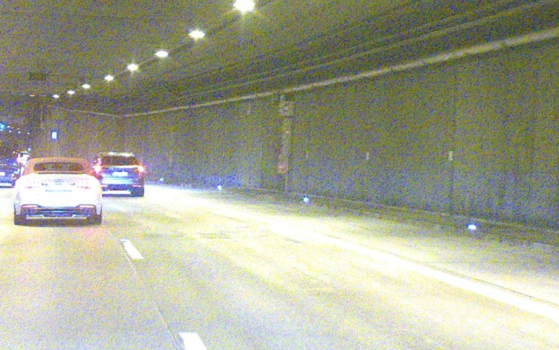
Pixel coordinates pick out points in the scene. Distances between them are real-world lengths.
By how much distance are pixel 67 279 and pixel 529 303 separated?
19.3ft

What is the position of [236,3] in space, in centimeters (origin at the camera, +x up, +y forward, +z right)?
(402, 4684, -102)

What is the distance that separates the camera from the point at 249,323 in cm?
1740

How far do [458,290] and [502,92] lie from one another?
1919cm

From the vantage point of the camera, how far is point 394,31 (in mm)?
52336

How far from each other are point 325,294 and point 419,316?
8.09 ft

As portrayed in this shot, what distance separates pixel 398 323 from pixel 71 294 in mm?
4102

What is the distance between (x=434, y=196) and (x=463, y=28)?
673cm

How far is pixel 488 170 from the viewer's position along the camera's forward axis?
135 ft

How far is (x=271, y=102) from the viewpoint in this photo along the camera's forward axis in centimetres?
7598

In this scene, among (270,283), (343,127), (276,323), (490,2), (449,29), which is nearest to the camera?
(276,323)

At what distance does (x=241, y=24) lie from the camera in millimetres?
54370

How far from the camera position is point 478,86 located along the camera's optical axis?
42.3 metres

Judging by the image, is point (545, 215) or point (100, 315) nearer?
point (100, 315)

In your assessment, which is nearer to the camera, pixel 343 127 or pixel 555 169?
pixel 555 169

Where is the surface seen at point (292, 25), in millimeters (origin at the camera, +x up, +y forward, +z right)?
(4060, 54466, 351)

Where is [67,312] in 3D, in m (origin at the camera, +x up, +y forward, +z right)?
(-1.27, 18.43, -1.97)

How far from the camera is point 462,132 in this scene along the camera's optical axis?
43.9m

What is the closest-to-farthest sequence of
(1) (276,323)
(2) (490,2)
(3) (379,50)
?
(1) (276,323), (2) (490,2), (3) (379,50)

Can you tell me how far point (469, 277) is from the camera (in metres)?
23.9

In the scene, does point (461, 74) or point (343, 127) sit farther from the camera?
point (343, 127)

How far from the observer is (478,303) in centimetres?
1980

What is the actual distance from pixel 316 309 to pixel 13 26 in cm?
4258
